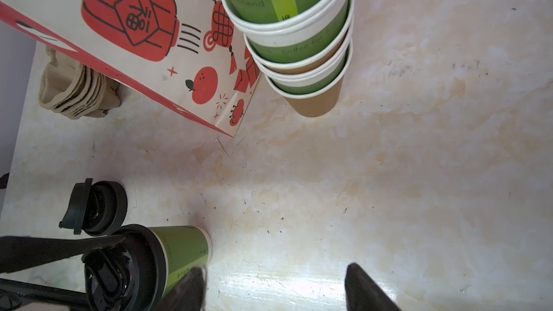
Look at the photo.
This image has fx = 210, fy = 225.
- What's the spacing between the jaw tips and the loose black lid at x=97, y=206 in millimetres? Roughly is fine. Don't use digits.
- three hundred eighty-nine millimetres
